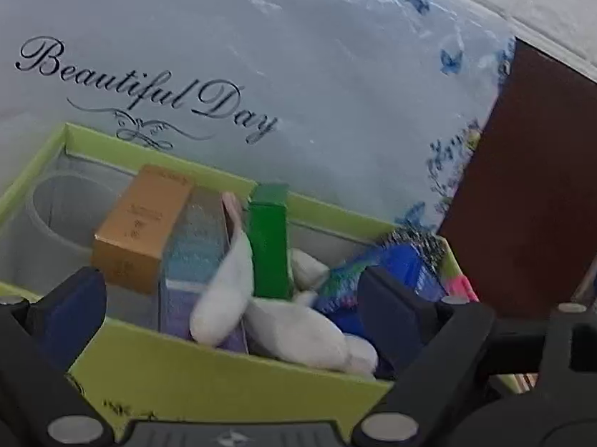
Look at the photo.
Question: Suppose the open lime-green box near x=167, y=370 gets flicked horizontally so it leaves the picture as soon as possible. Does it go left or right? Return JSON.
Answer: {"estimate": "left"}

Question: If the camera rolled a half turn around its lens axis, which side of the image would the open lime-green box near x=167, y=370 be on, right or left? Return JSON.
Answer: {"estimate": "right"}

